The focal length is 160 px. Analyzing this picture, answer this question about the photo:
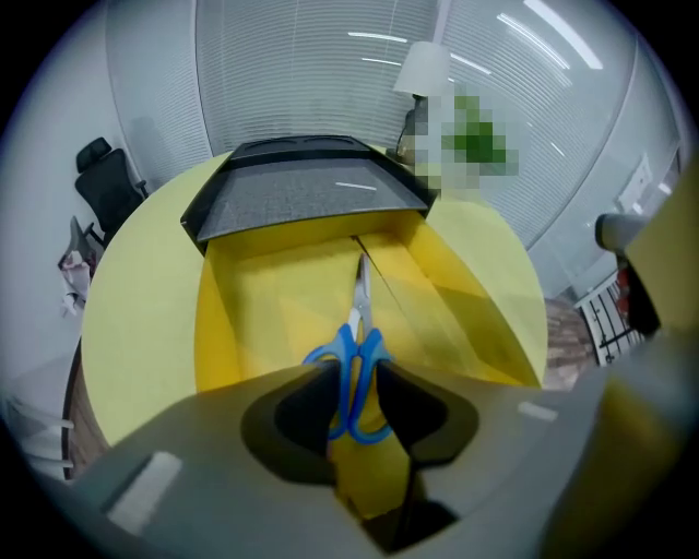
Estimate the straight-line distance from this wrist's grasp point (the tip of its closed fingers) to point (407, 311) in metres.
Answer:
0.06

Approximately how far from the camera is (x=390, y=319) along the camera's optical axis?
0.455 ft

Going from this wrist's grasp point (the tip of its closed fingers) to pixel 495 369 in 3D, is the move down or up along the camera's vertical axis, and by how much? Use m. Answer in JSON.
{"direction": "down", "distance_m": 0.027}

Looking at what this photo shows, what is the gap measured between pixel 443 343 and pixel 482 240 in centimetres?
23.7

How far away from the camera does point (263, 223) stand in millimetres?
114

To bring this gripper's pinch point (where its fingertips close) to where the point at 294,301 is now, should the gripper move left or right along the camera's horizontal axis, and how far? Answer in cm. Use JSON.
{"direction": "left", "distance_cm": 5.9}

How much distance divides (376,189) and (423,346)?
6.25 inches

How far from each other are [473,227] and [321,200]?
0.994 feet

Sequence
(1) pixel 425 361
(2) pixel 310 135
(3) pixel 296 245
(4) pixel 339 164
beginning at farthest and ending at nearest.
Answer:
1. (2) pixel 310 135
2. (4) pixel 339 164
3. (3) pixel 296 245
4. (1) pixel 425 361

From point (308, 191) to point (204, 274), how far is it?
0.379 ft

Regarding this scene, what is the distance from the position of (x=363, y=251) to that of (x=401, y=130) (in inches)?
29.22

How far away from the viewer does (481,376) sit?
0.11 m

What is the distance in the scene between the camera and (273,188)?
147 millimetres

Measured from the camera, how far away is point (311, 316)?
0.13 meters

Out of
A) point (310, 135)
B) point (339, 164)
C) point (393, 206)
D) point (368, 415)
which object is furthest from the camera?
point (310, 135)

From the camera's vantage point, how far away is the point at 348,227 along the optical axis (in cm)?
17.5

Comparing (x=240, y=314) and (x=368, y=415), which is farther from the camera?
(x=240, y=314)

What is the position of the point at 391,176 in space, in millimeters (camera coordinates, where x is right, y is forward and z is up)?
(48, 180, 125)

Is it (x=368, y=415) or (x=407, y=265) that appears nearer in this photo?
(x=368, y=415)

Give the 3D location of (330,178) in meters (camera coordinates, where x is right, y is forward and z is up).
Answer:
(-0.025, 0.168, 0.113)

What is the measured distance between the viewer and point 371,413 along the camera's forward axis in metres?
0.10

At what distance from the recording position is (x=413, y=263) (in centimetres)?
17.6

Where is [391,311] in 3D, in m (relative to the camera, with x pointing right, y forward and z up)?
(0.035, 0.143, -0.030)

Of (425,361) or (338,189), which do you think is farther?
(338,189)

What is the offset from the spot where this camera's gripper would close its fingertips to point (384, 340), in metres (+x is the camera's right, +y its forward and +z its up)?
(0.019, 0.018, 0.003)

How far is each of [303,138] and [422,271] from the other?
293 millimetres

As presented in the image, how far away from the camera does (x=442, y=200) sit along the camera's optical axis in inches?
12.88
